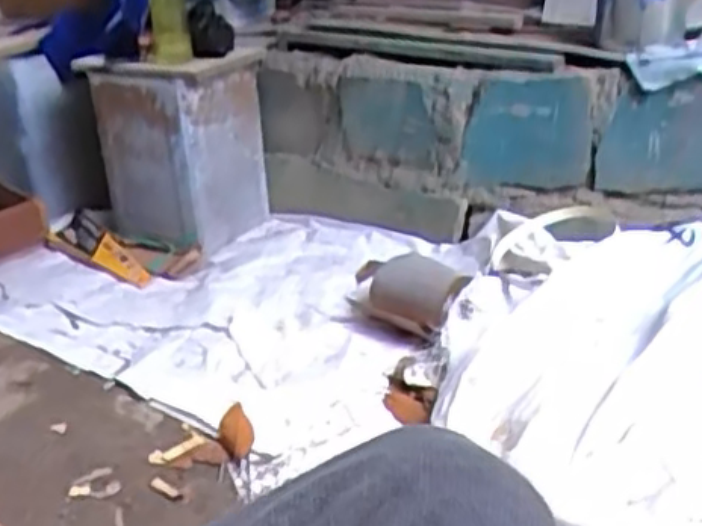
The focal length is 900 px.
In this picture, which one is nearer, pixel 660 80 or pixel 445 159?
pixel 660 80

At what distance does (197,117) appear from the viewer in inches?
65.24

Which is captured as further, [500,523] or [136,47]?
[136,47]

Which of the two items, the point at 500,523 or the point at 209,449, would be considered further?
the point at 209,449

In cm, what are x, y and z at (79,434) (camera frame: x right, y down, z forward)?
(-36.5, 23.1, 122.8)

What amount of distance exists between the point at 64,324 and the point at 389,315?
0.560 meters

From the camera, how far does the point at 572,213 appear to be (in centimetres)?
156.1

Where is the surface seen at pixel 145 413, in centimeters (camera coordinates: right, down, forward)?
(-28.9, 21.2, 128.7)

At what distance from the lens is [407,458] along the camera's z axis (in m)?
0.378

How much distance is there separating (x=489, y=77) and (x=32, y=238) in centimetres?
94.3

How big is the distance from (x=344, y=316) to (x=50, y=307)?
51.4 centimetres

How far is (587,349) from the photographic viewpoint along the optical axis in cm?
126.1

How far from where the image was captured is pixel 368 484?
368 mm

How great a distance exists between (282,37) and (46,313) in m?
0.711

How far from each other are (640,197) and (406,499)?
4.284ft

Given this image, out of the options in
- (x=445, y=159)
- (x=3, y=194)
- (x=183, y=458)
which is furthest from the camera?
(x=3, y=194)

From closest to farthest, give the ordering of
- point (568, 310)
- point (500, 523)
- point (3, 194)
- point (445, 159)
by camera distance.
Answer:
point (500, 523), point (568, 310), point (445, 159), point (3, 194)

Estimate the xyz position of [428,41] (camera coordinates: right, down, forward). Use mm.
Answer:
(144, -408, 1654)

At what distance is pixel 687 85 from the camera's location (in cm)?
142.2

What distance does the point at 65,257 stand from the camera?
69.16 inches

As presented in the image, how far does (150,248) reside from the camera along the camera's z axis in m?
1.732

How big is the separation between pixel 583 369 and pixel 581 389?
0.036 meters

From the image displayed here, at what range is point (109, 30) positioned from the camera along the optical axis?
1.720 m
